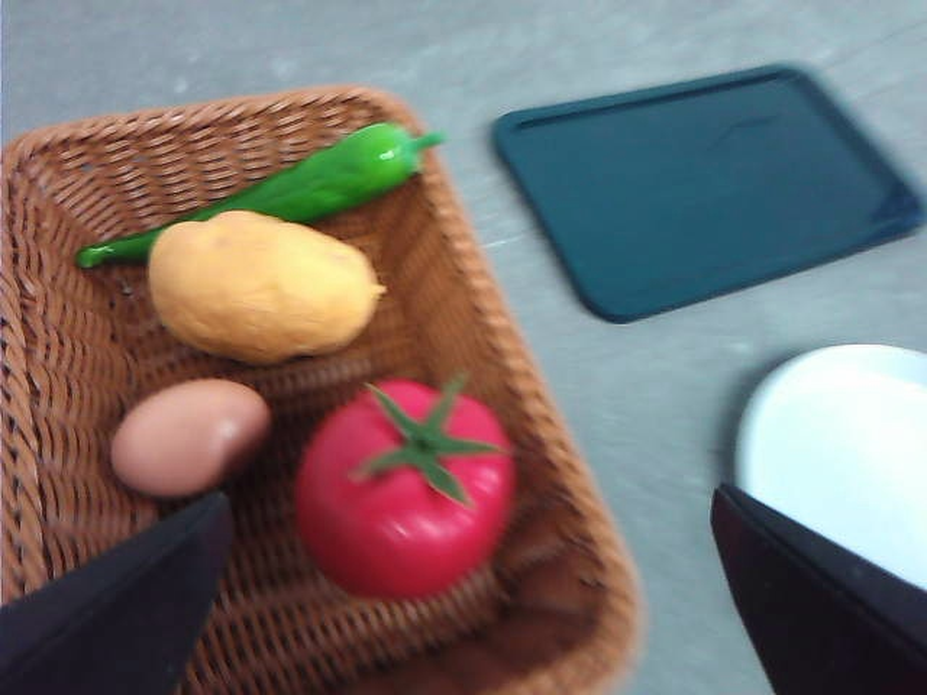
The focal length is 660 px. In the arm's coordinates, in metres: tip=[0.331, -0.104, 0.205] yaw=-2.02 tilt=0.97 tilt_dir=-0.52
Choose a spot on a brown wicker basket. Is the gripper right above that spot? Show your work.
Brown wicker basket: at (73, 333)
Going straight down, the gripper lands at: (440, 657)
Error right in the picture ~ -0.158 m
Error up in the picture ~ 0.118 m
Picture right, in the arm's axes = (cos(yaw), sin(yaw)) = (cos(-2.02), sin(-2.02)) = (-0.434, -0.901)
Picture up, in the arm's axes = (-sin(yaw), cos(yaw)) = (0.901, -0.434)
Move = error right * picture right + error up * picture up = -0.158 * (-0.434, -0.901) + 0.118 * (0.901, -0.434) = (0.175, 0.091) m
New position = tip + move = (0.331, -0.104) + (0.175, 0.091) = (0.506, -0.013) m
Distance to move = sqrt(0.175**2 + 0.091**2) = 0.197 m
Lined up (within 0.02 m)? 0.197 >= 0.02, so no
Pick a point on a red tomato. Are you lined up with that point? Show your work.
Red tomato: at (407, 491)
Going straight down, the gripper lands at: (440, 657)
Error right in the picture ~ -0.015 m
Error up in the picture ~ 0.040 m
Picture right, in the arm's axes = (cos(yaw), sin(yaw)) = (cos(-2.02), sin(-2.02)) = (-0.434, -0.901)
Picture up, in the arm's axes = (-sin(yaw), cos(yaw)) = (0.901, -0.434)
Move = error right * picture right + error up * picture up = -0.015 * (-0.434, -0.901) + 0.040 * (0.901, -0.434) = (0.043, -0.004) m
New position = tip + move = (0.331, -0.104) + (0.043, -0.004) = (0.374, -0.108) m
Distance to move = sqrt(0.043**2 + (-0.004)**2) = 0.043 m
Lined up (within 0.02 m)? 0.043 >= 0.02, so no
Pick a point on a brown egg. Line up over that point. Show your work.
Brown egg: at (190, 436)
Going straight down, the gripper lands at: (440, 657)
Error right in the picture ~ -0.099 m
Error up in the picture ~ 0.071 m
Picture right, in the arm's axes = (cos(yaw), sin(yaw)) = (cos(-2.02), sin(-2.02)) = (-0.434, -0.901)
Picture up, in the arm's axes = (-sin(yaw), cos(yaw)) = (0.901, -0.434)
Move = error right * picture right + error up * picture up = -0.099 * (-0.434, -0.901) + 0.071 * (0.901, -0.434) = (0.107, 0.058) m
New position = tip + move = (0.331, -0.104) + (0.107, 0.058) = (0.438, -0.046) m
Distance to move = sqrt(0.107**2 + 0.058**2) = 0.122 m
Already lined up (within 0.02 m)? 0.122 >= 0.02, so no
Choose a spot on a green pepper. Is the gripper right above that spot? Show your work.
Green pepper: at (291, 190)
Going straight down, the gripper lands at: (440, 657)
Error right in the picture ~ -0.077 m
Error up in the picture ~ 0.197 m
Picture right, in the arm's axes = (cos(yaw), sin(yaw)) = (cos(-2.02), sin(-2.02)) = (-0.434, -0.901)
Picture up, in the arm's axes = (-sin(yaw), cos(yaw)) = (0.901, -0.434)
Move = error right * picture right + error up * picture up = -0.077 * (-0.434, -0.901) + 0.197 * (0.901, -0.434) = (0.211, -0.016) m
New position = tip + move = (0.331, -0.104) + (0.211, -0.016) = (0.542, -0.120) m
Distance to move = sqrt(0.211**2 + (-0.016)**2) = 0.212 m
Lined up (within 0.02 m)? 0.212 >= 0.02, so no
